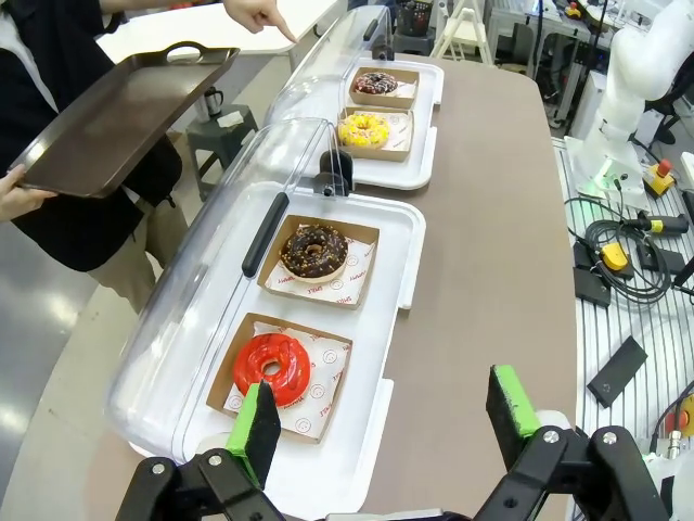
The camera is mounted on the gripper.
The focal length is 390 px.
Would you say the spot at [411, 220] lies more than 100 centimeters from where the camera is? Answer yes or no.
No.
Is it the spot at [554, 467] or the spot at [265, 413] that's farther from the camera?
The spot at [265, 413].
How far does the camera sit from the spot at [659, 206]?
Approximately 79.9 centimeters.
I need to know which is nearer the camera, the spot at [294, 431] or the spot at [470, 207].
The spot at [294, 431].
How distant is the spot at [554, 467] from the spot at [659, 206]?
Approximately 109.2 centimeters.
How far from the camera would you say the spot at [228, 121] is?
Approximately 164.8 centimeters.
Could you tell me how far apart the spot at [228, 121] and the spot at [411, 220] really are?
Approximately 137.2 centimeters.
